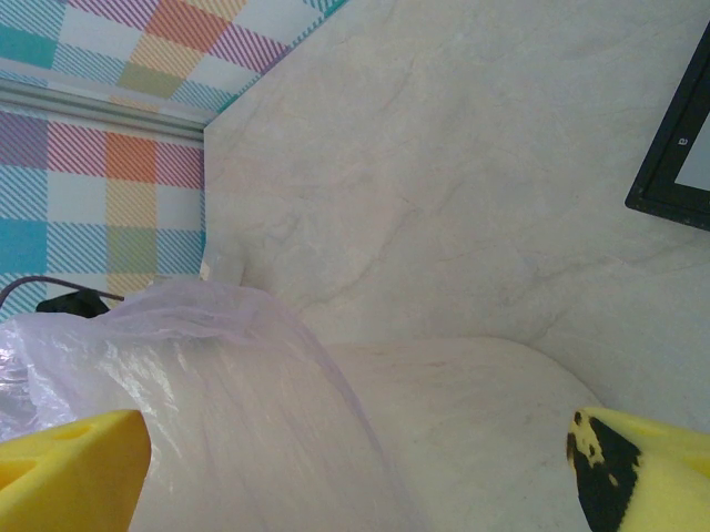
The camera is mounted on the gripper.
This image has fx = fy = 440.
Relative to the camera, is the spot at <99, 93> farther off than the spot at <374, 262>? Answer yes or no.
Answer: yes
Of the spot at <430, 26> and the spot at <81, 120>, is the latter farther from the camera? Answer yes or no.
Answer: yes
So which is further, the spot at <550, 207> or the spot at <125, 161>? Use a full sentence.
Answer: Seen from the camera, of the spot at <550, 207> and the spot at <125, 161> the further one is the spot at <125, 161>.
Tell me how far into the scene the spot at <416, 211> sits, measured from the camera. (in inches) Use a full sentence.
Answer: From the viewpoint of this photo, the spot at <416, 211> is 16.7 inches away.
